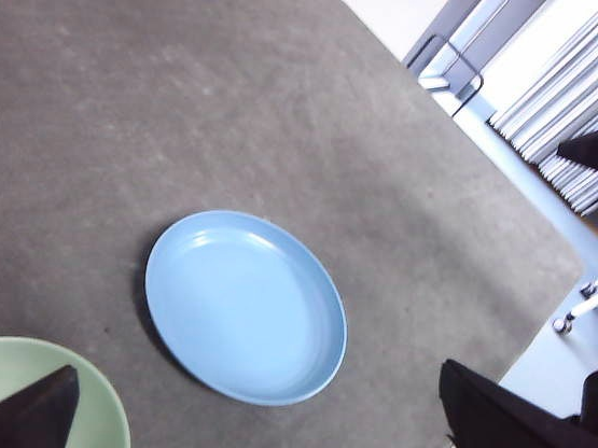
Guess how far the plate at (247, 309) is from the lens. Measure in cm. Tell me briefly.
Somewhere near 45.9 cm.

How far across, left or right, is the plate at (247, 309) from the jaws in cm? Tell me briefly.
Just about 1.4 cm to the left.

